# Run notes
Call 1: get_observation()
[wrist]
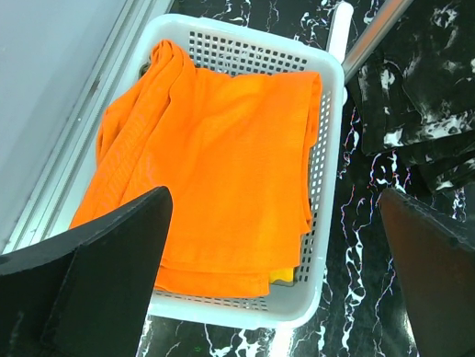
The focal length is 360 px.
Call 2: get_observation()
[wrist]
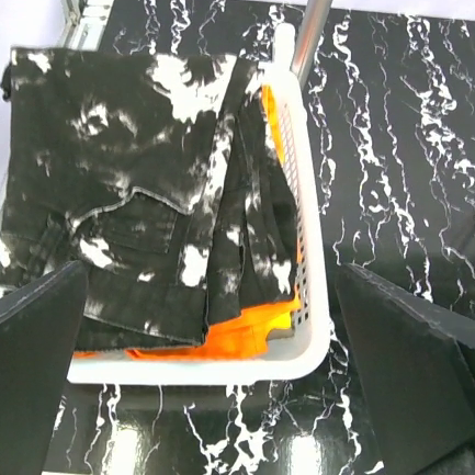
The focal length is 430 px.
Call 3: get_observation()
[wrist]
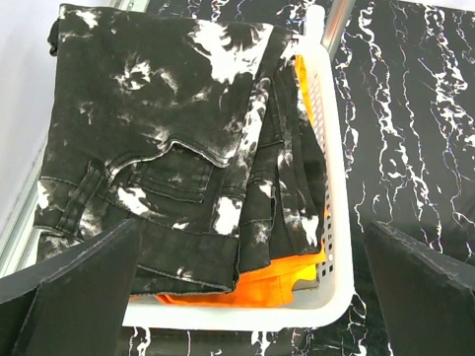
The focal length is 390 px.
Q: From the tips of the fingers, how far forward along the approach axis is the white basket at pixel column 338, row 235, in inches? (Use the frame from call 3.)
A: 4.2 inches
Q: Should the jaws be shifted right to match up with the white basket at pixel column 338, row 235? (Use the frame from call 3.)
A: Yes
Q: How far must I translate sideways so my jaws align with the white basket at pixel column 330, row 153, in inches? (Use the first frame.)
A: 2.3 inches to the right
